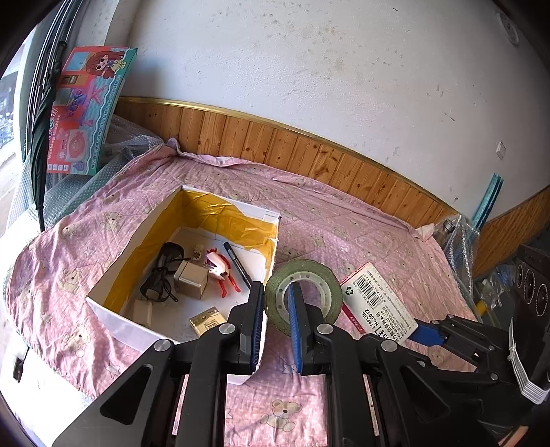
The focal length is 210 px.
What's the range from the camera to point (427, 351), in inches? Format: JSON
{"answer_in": 15.1}

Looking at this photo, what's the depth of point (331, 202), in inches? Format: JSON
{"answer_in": 33.1}

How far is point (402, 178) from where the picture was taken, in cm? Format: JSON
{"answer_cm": 78.7}

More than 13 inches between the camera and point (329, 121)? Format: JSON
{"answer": true}

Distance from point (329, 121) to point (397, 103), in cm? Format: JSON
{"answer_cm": 30.0}

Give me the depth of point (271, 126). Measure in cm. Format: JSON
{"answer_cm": 70.5}

